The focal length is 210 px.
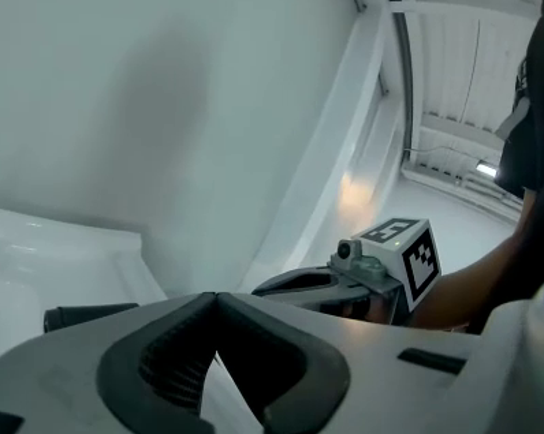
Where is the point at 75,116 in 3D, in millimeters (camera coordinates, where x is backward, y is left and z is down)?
(-272, 401, -211)

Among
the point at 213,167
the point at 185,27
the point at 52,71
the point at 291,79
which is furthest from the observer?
the point at 291,79

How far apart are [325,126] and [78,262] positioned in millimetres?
1211

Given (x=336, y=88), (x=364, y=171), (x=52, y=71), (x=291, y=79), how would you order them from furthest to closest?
(x=364, y=171) → (x=336, y=88) → (x=291, y=79) → (x=52, y=71)

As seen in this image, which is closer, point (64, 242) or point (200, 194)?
point (64, 242)

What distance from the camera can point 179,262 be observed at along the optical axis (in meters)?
0.720

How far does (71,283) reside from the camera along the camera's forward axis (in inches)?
9.44

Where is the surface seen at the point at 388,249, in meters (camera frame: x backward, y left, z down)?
(-0.204, -0.115, 0.032)

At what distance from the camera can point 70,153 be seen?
0.963 ft

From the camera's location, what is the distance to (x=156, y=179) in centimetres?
50.4

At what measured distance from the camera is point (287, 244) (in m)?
1.116

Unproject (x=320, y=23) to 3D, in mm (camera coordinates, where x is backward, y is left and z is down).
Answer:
(-808, -313, -935)

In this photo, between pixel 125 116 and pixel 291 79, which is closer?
pixel 125 116

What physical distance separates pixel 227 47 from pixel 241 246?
837mm

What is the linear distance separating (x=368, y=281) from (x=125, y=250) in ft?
1.419

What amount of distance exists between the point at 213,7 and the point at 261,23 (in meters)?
0.212

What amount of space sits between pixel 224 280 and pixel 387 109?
2196mm

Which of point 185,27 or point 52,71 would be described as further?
point 185,27

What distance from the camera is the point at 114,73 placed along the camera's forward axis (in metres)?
0.296

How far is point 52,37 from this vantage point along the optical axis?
0.512ft

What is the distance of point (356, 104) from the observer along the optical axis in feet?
3.458

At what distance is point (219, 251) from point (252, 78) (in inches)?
27.91

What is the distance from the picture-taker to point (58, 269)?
9.05 inches
